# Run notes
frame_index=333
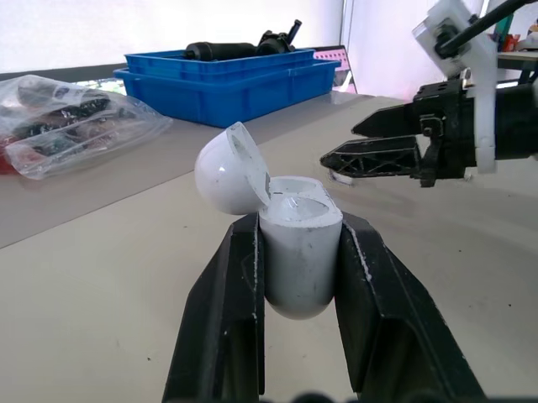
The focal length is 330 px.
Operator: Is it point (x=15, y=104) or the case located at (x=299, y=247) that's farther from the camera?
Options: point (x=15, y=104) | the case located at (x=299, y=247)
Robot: point (x=15, y=104)
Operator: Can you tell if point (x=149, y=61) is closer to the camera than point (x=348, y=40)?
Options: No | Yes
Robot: Yes
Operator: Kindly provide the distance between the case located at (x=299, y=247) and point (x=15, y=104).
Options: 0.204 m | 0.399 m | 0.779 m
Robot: 0.399 m
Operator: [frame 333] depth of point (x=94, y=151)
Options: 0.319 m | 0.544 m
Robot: 0.319 m
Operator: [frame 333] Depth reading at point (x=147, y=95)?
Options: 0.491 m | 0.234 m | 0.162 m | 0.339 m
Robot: 0.491 m
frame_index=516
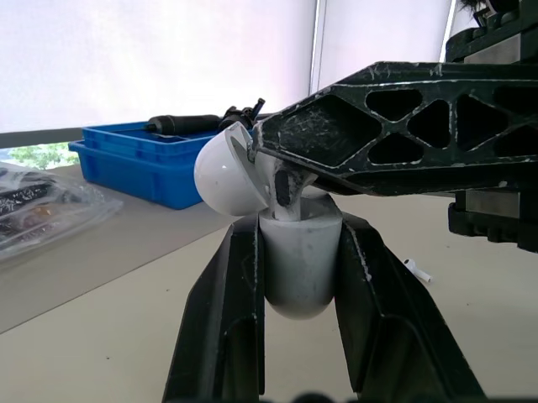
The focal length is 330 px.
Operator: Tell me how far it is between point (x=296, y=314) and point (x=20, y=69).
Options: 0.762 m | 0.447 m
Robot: 0.762 m
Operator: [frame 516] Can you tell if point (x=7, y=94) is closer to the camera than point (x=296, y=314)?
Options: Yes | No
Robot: No
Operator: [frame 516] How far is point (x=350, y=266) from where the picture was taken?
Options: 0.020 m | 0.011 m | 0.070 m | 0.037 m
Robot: 0.070 m
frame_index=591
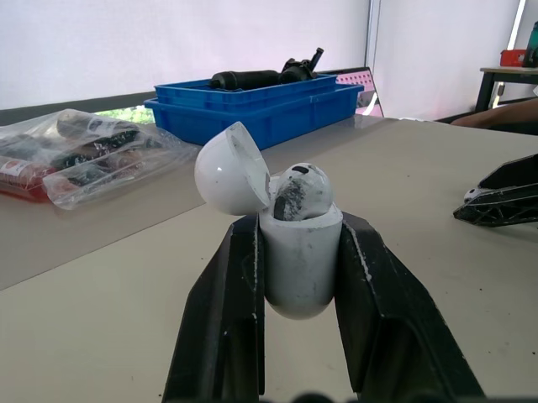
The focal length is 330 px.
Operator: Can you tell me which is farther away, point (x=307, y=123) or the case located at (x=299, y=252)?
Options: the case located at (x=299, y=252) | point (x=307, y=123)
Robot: point (x=307, y=123)
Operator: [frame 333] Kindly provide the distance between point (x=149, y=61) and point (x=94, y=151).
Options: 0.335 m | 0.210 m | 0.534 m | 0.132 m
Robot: 0.210 m
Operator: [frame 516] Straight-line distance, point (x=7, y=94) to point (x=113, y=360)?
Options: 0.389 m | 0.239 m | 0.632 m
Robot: 0.632 m
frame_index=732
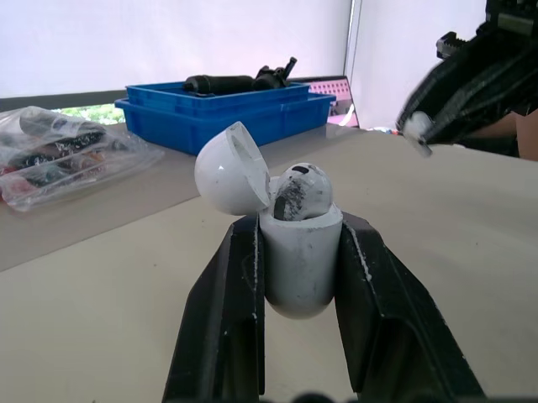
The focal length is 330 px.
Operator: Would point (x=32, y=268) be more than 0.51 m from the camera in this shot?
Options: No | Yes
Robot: No
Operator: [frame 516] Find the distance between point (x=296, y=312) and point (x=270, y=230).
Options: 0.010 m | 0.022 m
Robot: 0.022 m
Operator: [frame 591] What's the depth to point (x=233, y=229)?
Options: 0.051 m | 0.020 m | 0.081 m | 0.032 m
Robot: 0.081 m
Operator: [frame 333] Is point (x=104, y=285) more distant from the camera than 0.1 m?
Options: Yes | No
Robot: Yes
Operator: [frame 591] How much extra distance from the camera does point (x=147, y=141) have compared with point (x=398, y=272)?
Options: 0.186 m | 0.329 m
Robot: 0.329 m
